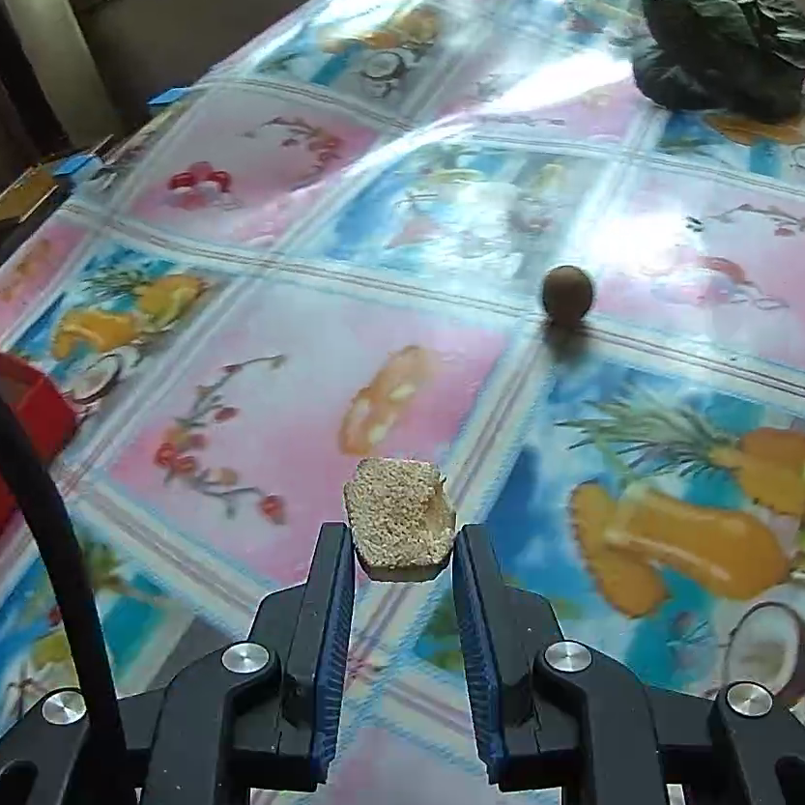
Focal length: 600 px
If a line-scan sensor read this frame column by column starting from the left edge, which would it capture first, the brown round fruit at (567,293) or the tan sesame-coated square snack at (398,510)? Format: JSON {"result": "the tan sesame-coated square snack"}
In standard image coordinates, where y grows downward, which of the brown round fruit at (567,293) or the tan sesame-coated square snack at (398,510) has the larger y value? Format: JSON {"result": "the tan sesame-coated square snack"}
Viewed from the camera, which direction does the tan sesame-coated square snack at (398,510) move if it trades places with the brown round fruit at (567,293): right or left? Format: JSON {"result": "right"}
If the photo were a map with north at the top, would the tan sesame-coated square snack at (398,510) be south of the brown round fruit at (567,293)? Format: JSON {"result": "yes"}
